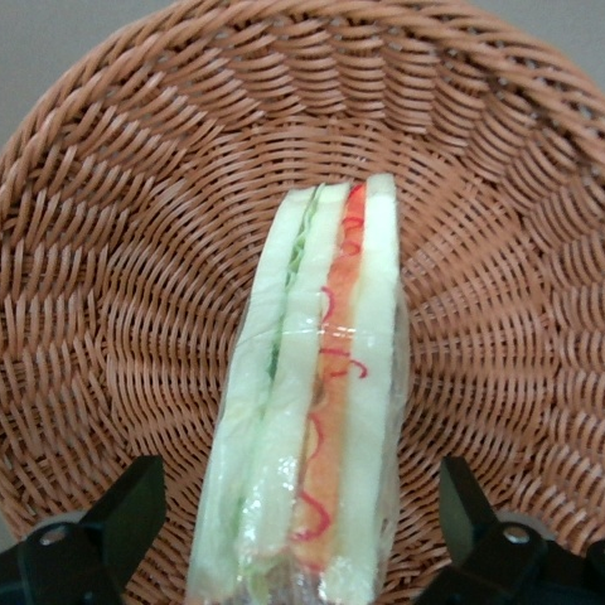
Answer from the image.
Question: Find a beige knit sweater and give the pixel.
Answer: Not visible.

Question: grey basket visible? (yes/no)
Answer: No.

